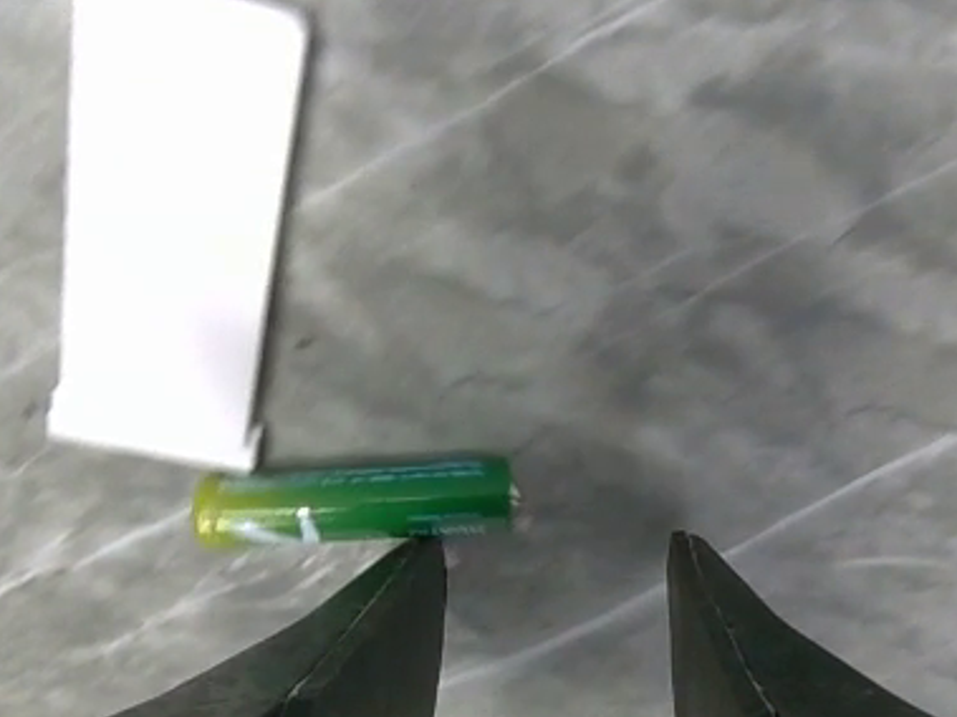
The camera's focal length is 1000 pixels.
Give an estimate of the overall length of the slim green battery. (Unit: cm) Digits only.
4.5

